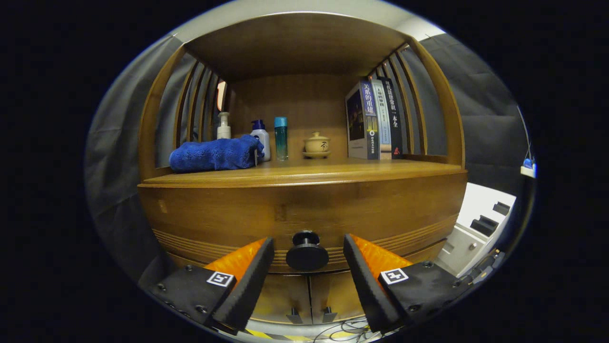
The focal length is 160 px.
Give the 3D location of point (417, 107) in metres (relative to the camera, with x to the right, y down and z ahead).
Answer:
(0.248, -0.183, 0.254)

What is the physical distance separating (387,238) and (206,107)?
0.55 meters

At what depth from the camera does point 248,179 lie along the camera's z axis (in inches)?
6.27

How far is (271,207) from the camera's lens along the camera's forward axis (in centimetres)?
16.1

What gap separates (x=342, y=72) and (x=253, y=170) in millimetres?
536

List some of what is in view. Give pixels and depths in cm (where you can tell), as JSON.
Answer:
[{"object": "small lidded cup", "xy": [317, 143], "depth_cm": 43.1}, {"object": "slim teal bottle", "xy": [280, 138], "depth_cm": 44.0}, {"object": "drawer", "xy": [237, 224], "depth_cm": 16.2}, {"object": "blue-capped white bottle", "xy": [261, 139]}, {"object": "folded blue towel", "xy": [214, 153], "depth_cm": 22.6}, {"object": "white pump bottle", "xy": [223, 126], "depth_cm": 41.1}]

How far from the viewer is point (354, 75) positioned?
1.518ft

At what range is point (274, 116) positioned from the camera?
49.2 centimetres

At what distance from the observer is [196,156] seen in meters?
0.22

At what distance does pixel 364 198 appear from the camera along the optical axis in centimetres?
16.5

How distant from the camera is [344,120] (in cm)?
50.3

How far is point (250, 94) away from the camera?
18.45 inches

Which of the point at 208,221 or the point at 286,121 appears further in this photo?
the point at 286,121

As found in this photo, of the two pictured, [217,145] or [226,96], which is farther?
[226,96]

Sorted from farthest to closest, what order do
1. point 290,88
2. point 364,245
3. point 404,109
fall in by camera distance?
point 290,88
point 404,109
point 364,245

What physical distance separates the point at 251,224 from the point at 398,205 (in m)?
0.18

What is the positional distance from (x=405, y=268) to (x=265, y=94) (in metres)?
0.62

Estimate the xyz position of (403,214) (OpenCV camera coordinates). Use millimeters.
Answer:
(124, 55, 172)
